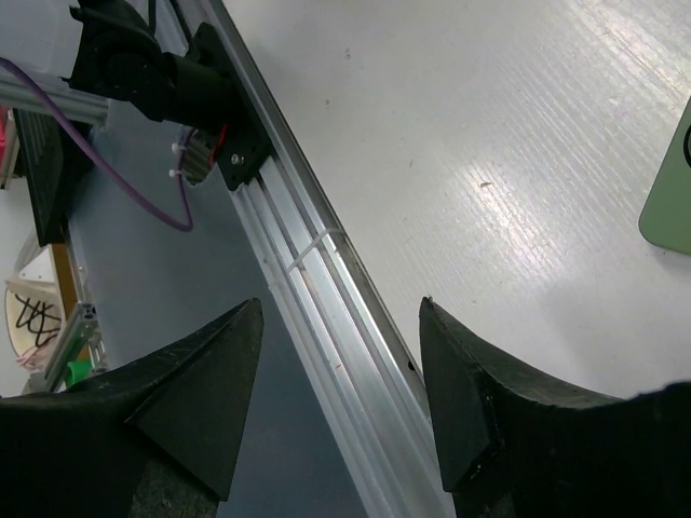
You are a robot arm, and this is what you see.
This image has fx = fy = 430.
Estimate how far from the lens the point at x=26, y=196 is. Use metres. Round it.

1.21

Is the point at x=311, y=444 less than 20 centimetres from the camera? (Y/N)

N.

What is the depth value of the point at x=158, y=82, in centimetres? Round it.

36

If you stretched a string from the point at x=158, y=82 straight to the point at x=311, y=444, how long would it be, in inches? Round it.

13

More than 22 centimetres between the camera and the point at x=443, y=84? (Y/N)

Y.

